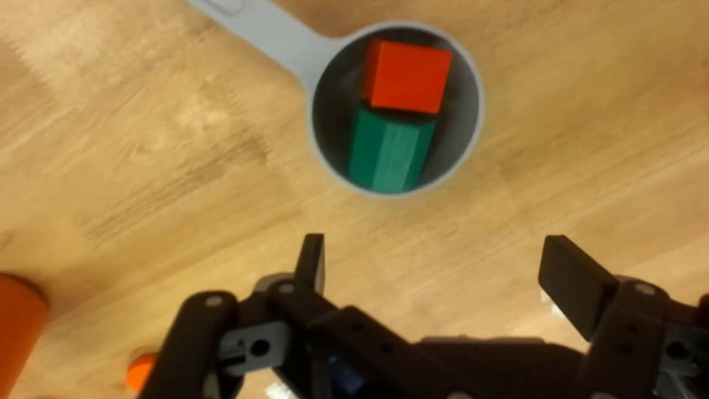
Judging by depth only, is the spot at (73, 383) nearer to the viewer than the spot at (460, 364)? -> No
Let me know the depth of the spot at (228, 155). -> 9.9 inches
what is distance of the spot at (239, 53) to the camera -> 8.9 inches
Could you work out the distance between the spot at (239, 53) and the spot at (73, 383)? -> 11.4 inches
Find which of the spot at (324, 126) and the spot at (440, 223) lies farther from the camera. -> The spot at (440, 223)
